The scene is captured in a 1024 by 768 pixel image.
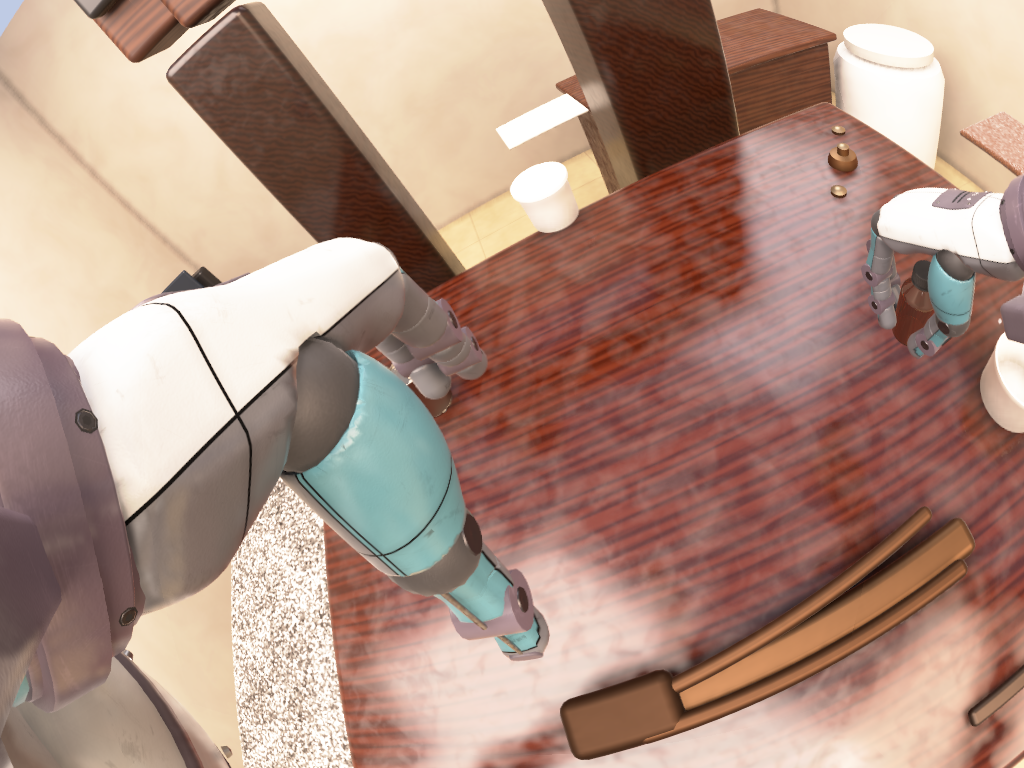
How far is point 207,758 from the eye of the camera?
0.315 ft

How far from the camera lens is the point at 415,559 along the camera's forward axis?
111mm

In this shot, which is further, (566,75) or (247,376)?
(566,75)

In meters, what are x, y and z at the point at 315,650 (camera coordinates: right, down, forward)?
(-0.315, 0.427, 0.630)

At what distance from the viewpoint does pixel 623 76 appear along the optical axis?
0.737 meters

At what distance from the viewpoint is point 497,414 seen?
0.655 meters

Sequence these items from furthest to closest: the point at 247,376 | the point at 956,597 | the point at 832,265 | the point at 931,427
the point at 832,265, the point at 931,427, the point at 956,597, the point at 247,376

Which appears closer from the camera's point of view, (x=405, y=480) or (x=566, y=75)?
(x=405, y=480)

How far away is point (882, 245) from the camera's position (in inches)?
10.84

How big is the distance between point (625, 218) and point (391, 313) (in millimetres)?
705

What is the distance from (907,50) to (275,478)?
2003 millimetres

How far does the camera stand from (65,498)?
0.038 meters

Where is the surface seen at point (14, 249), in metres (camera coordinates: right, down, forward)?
(-1.981, -0.536, 1.070)

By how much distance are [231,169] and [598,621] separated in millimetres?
2448

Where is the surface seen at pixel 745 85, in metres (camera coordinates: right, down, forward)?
(0.780, -0.997, 1.225)

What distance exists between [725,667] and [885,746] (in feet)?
0.668

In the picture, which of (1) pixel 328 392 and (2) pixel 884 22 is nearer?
(1) pixel 328 392

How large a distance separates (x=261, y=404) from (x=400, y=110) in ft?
7.640

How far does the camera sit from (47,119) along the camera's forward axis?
1245 millimetres

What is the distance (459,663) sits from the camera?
0.489 meters

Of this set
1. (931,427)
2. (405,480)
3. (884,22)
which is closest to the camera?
(405,480)

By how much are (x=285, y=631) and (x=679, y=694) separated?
645mm

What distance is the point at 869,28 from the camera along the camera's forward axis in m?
1.051
